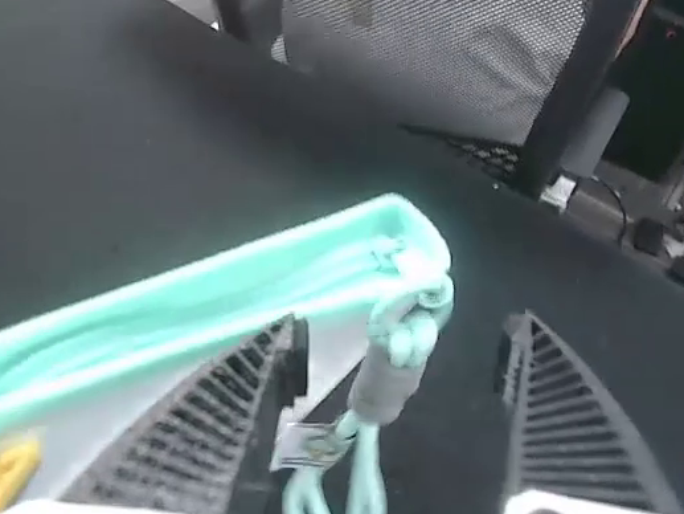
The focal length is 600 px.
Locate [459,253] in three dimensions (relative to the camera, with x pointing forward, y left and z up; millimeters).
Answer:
(420, -83, 2)

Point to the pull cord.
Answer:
(386,390)

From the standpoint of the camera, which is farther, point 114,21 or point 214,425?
point 114,21

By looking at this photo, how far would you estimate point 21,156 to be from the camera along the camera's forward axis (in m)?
0.44

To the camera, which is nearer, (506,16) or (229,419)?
(229,419)

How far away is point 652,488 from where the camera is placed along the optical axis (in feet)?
0.28

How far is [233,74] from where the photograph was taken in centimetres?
52.0

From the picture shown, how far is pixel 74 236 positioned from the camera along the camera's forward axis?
400mm

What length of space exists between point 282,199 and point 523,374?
34.2 centimetres

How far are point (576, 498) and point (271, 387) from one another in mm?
56

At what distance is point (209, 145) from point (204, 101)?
53 millimetres

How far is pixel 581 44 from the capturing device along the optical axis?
1.661 feet

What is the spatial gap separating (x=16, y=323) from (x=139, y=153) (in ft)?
0.51

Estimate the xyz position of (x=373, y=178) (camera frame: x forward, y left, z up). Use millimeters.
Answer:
(459, -24, 60)

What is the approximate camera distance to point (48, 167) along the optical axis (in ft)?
1.43

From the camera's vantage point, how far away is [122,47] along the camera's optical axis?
1.739 feet

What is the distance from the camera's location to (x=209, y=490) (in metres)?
0.09

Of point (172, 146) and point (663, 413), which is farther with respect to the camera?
point (172, 146)
